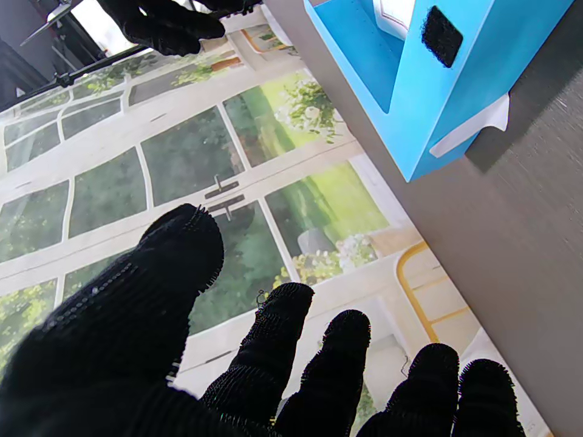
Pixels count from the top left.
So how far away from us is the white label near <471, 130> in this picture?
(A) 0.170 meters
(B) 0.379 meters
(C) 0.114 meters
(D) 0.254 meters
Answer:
D
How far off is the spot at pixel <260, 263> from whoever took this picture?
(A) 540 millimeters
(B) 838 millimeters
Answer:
A
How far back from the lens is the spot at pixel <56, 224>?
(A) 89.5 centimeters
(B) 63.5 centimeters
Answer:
B
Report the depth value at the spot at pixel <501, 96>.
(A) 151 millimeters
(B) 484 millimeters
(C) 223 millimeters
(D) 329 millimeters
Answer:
C
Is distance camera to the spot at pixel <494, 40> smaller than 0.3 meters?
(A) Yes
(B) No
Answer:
A
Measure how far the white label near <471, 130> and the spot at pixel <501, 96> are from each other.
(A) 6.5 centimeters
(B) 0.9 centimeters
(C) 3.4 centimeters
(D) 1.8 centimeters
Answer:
C
